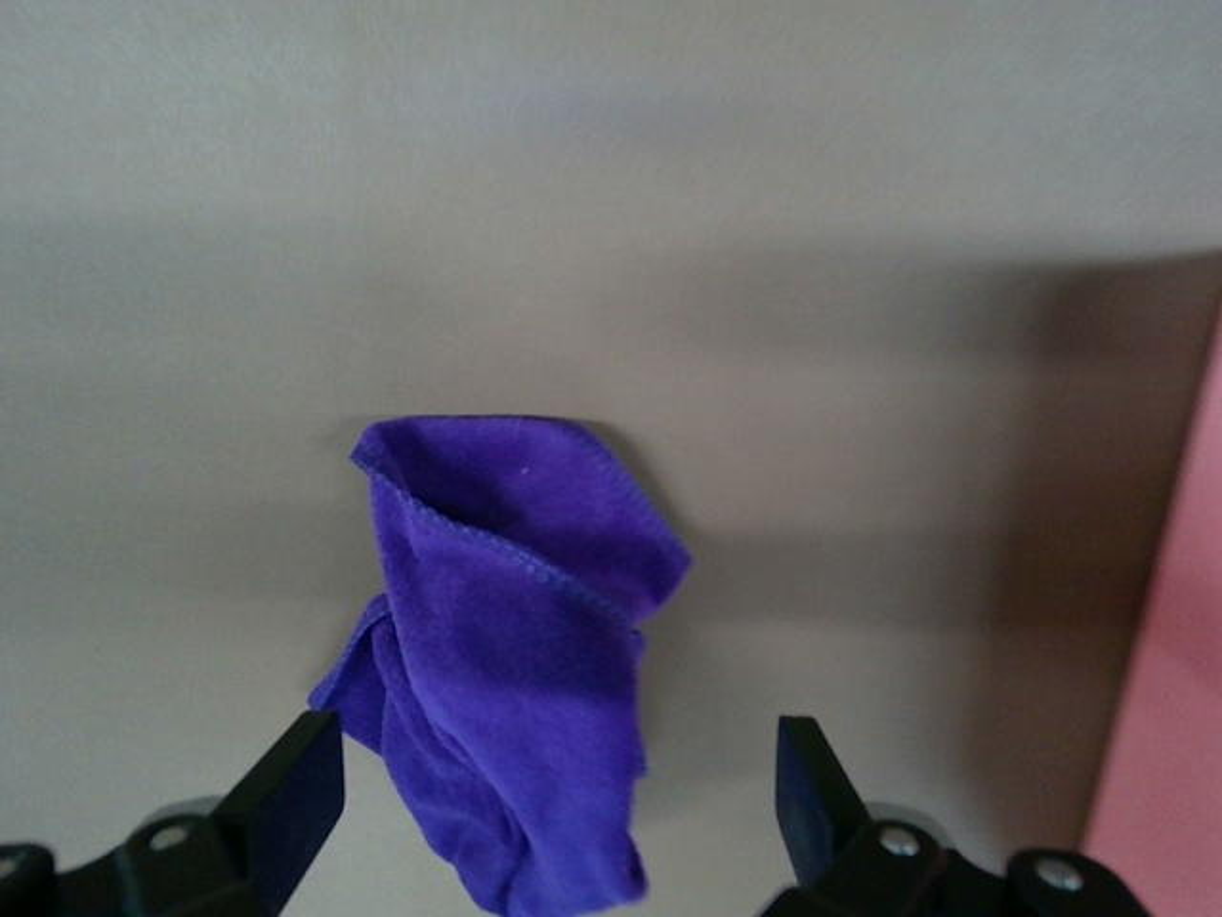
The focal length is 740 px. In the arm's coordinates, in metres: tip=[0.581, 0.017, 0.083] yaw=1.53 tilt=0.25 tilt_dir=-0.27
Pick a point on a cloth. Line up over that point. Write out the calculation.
Cloth: at (518, 652)
Going straight down, the gripper lands at: (579, 653)
Offset right in the image ≈ -0.016 m
Offset up in the image ≈ 0.000 m
Image right, in the arm's axes = (cos(yaw), sin(yaw)) = (cos(1.53), sin(1.53)) = (0.041, 0.999)
Image up, in the arm's axes = (-sin(yaw), cos(yaw)) = (-0.999, 0.041)
Move = offset right × image right + offset up × image up = -0.016 × (0.041, 0.999) + 0.000 × (-0.999, 0.041) = (-0.001, -0.016) m
Goal = tip + move = (0.581, 0.017) + (-0.001, -0.016) = (0.580, 0.001) m
Length of the move = √((-0.001)² + (-0.016)²) = 0.016 m
Lined up before the move (within 0.02 m)? 0.016 < 0.02, so yes
